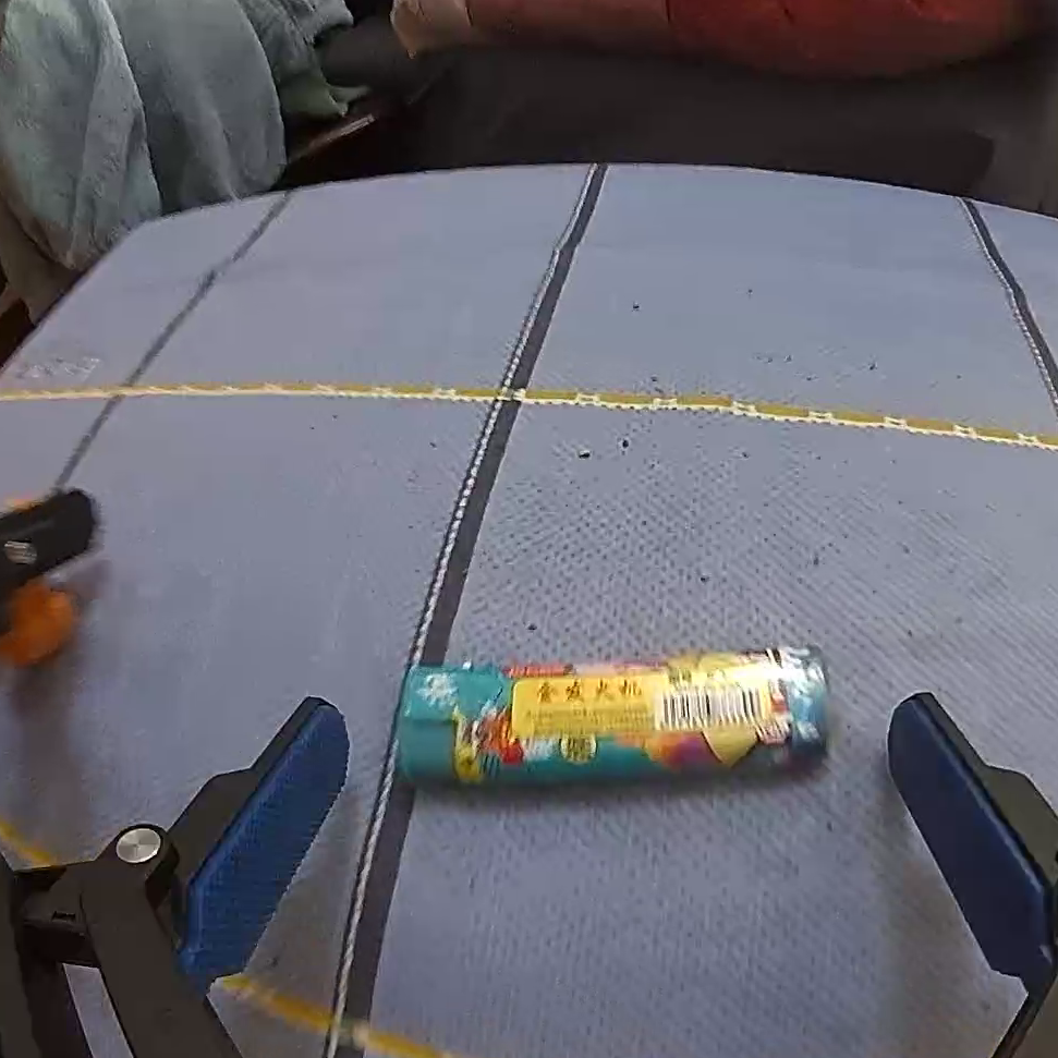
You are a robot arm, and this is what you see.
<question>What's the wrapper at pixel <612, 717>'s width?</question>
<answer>2.2 centimetres</answer>
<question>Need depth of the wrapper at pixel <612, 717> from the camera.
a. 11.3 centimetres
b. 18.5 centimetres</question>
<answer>a. 11.3 centimetres</answer>
